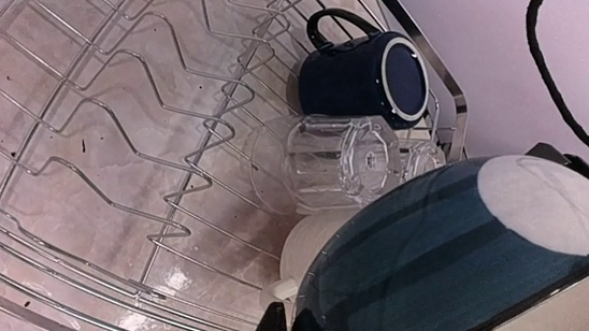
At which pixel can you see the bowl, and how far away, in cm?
(458, 267), 6.5 centimeters
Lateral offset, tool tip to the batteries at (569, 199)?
I can't tell, because I don't see any batteries.
